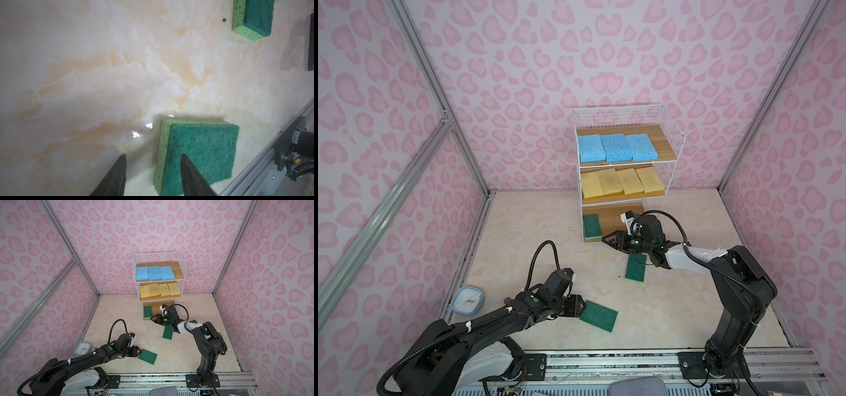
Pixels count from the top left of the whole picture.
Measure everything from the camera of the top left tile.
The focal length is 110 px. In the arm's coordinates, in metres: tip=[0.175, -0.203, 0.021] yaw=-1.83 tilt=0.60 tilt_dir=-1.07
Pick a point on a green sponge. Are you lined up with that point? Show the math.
Green sponge: at (200, 153)
Going straight down, the gripper lands at: (142, 150)
Error right in the picture ≈ 0.064 m
Error up in the picture ≈ -0.010 m
Picture right, in the arm's axes = (cos(yaw), sin(yaw)) = (cos(-1.83), sin(-1.83)) = (-0.256, -0.967)
Picture up, in the arm's axes = (-sin(yaw), cos(yaw)) = (0.967, -0.256)
Move = error right × picture right + error up × picture up = 0.064 × (-0.256, -0.967) + (-0.010) × (0.967, -0.256) = (-0.026, -0.059) m
Target = tip + move = (0.175, -0.203) + (-0.026, -0.059) = (0.149, -0.262) m
Length of the move = √((-0.026)² + (-0.059)²) = 0.064 m
Lined up (within 0.02 m)? 0.064 ≥ 0.02, so no
